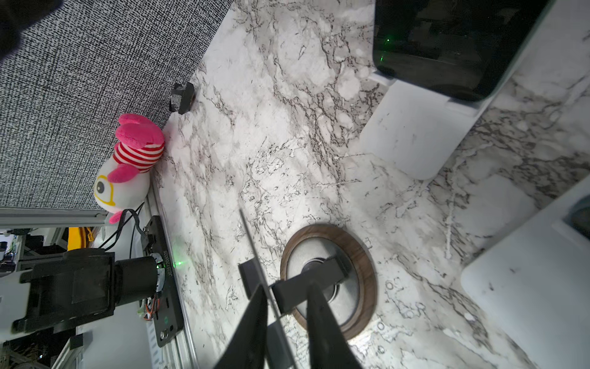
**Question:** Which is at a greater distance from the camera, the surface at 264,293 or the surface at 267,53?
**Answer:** surface at 267,53

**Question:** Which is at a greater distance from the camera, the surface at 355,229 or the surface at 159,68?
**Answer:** surface at 159,68

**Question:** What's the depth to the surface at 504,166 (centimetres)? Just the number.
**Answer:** 13.8

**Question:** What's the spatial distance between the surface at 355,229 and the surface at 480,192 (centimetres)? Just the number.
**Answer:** 9.3

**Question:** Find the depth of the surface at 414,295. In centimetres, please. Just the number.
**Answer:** 15.7

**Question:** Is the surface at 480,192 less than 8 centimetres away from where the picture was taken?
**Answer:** no

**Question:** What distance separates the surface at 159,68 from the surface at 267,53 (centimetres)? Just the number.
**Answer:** 27.1

